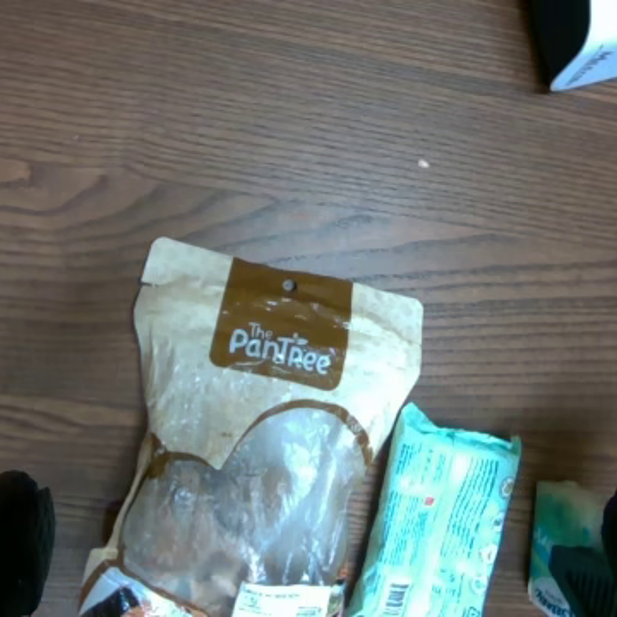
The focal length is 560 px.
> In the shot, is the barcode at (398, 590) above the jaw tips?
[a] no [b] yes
[a] no
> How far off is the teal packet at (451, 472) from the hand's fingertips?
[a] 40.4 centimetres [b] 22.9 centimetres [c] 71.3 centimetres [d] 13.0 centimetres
[b] 22.9 centimetres
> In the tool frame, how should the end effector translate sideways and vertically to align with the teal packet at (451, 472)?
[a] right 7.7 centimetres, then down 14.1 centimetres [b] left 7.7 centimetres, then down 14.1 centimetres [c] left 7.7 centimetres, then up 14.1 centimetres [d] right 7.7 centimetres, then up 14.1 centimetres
[a] right 7.7 centimetres, then down 14.1 centimetres
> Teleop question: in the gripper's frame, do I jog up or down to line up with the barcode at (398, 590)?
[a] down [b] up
[a] down
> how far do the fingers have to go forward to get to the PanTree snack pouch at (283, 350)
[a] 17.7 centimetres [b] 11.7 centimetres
[a] 17.7 centimetres
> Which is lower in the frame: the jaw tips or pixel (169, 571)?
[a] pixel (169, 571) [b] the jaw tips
[a] pixel (169, 571)
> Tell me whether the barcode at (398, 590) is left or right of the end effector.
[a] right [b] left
[a] right
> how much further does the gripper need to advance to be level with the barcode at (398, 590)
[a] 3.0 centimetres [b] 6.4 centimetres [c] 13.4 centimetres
[c] 13.4 centimetres
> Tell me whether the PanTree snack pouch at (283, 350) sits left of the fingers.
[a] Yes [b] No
[a] Yes
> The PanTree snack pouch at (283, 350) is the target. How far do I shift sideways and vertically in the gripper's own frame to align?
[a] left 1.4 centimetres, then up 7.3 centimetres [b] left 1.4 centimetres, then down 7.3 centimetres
[b] left 1.4 centimetres, then down 7.3 centimetres
